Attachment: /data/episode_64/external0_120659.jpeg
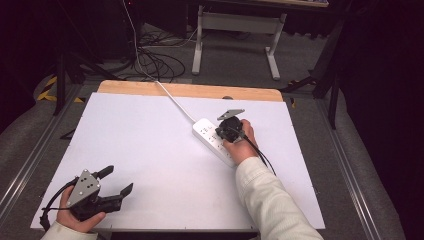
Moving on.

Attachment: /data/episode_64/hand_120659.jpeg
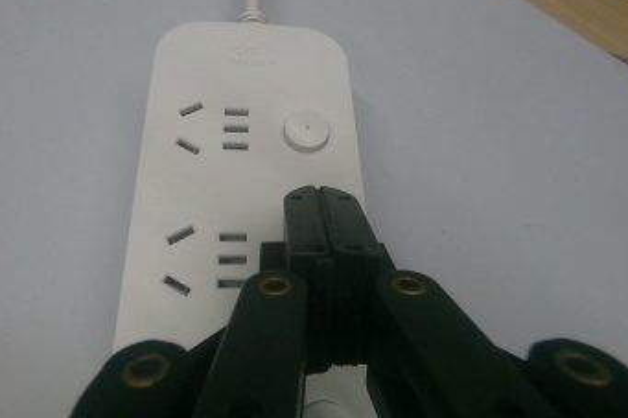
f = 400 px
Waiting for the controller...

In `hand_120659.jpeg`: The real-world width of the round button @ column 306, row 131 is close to 1.4 centimeters.
